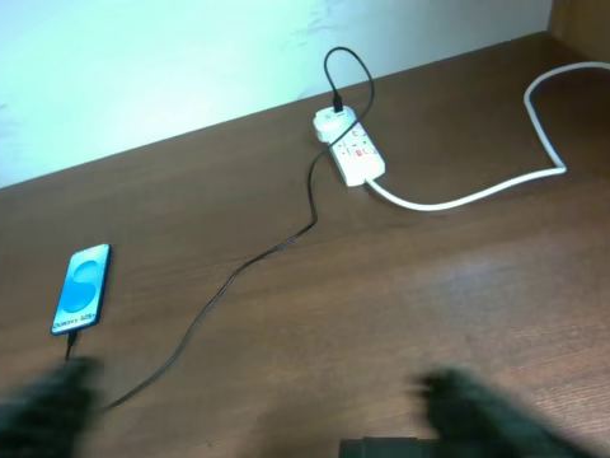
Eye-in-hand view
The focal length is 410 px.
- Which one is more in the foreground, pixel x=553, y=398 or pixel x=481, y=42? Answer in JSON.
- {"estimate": "pixel x=553, y=398"}
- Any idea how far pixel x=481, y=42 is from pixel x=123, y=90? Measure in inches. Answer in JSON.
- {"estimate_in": 29.1}
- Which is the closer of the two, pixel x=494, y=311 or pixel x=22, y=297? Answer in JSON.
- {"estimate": "pixel x=494, y=311"}
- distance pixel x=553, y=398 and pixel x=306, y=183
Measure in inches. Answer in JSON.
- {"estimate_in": 17.2}
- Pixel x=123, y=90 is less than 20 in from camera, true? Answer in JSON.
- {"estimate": false}
